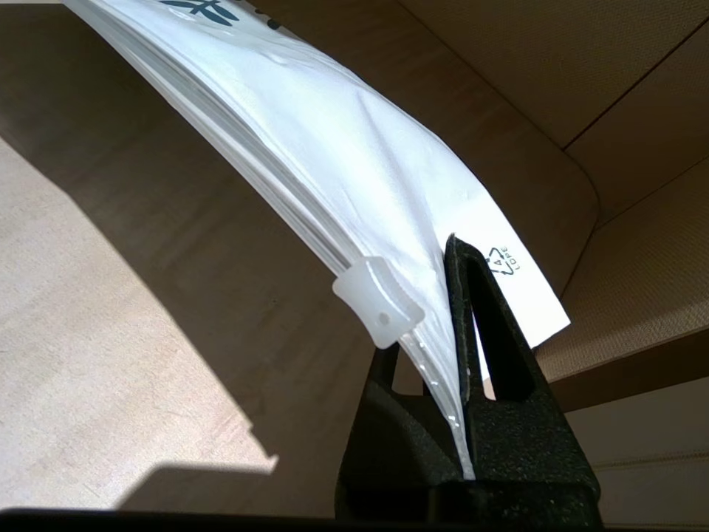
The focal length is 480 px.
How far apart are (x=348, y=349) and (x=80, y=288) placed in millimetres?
95

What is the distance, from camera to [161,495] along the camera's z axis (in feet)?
0.493

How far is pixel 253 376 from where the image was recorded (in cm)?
17.4

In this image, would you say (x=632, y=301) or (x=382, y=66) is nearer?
(x=632, y=301)

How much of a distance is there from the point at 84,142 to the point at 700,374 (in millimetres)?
232

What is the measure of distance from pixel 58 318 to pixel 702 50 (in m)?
0.298

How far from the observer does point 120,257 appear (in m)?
0.177

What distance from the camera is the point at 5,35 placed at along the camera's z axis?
0.199 meters

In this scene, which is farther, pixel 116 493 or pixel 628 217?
pixel 628 217

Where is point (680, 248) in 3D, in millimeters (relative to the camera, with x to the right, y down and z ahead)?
(127, -7, 176)

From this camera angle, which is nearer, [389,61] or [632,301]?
[632,301]

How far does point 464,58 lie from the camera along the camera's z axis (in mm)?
299

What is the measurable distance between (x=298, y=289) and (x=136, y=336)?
5.9cm

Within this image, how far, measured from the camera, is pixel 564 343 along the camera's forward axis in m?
0.204

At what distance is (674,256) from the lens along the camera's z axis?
17.7 cm

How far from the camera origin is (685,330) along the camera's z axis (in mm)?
138

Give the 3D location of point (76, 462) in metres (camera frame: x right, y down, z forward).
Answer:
(-0.081, 0.057, 0.147)
